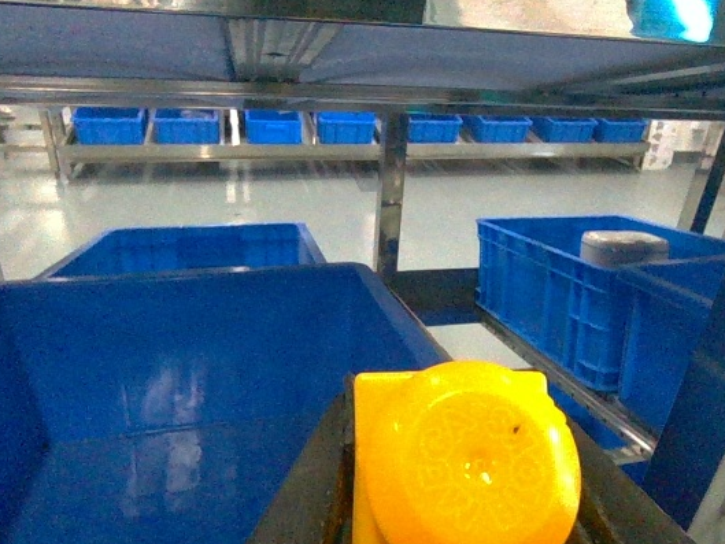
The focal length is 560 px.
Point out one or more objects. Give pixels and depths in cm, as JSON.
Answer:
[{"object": "yellow block", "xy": [465, 478], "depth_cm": 6.4}, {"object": "blue bin", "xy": [144, 403], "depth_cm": 56.6}]

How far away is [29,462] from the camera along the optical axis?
510mm

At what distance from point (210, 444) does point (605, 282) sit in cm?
48.4

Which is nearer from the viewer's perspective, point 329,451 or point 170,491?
point 329,451

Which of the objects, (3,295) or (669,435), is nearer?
(669,435)

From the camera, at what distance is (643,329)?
0.60 m

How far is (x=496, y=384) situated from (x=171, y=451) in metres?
0.54

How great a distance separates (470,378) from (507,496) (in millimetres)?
15

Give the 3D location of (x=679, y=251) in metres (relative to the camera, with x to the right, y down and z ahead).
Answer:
(0.544, -0.036, 0.923)

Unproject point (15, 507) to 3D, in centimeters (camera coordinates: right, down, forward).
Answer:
(-29.1, 19.9, 47.0)

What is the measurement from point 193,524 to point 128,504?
0.217 feet

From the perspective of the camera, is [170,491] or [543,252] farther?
[543,252]

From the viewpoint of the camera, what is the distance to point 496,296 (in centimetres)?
97.8

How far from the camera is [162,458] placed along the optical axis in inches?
21.15

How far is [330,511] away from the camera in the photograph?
66 mm

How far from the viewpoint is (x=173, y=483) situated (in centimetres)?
50.6

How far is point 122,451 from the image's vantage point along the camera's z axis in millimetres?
546

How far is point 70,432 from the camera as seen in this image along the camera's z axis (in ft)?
1.83
